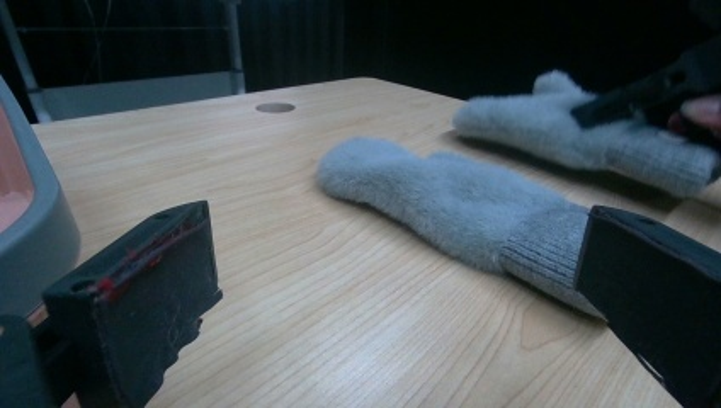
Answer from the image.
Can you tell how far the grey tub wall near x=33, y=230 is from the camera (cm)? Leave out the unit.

7.3

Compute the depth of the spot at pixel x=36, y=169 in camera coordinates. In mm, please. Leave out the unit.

94

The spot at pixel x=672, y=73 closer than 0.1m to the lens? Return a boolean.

false

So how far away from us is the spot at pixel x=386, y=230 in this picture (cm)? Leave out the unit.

24.1

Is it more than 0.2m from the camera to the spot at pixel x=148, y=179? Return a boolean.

true

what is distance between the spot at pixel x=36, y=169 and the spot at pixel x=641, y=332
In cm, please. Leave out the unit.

14.5

